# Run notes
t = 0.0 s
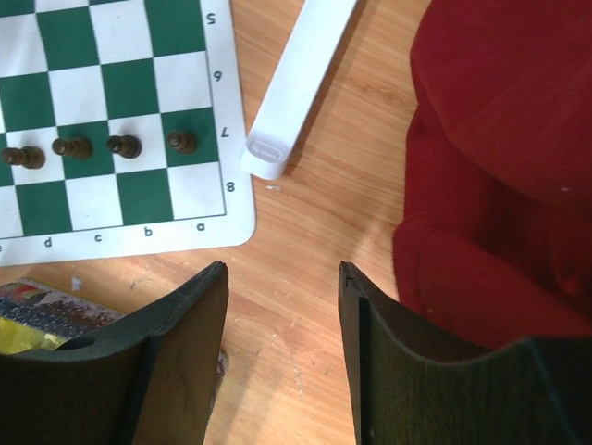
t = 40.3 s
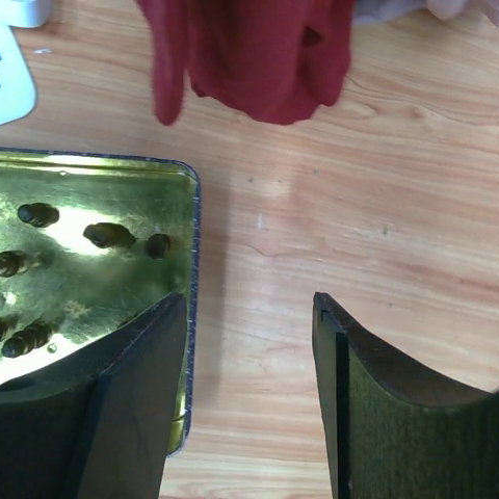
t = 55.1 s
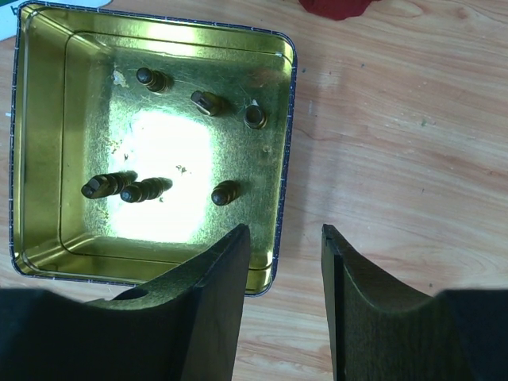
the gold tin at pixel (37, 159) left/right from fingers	17.3 cm left
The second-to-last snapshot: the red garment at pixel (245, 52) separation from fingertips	10.2 cm
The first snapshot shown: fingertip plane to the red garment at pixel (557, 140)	0.5 cm
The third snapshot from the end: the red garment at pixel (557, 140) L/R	Right
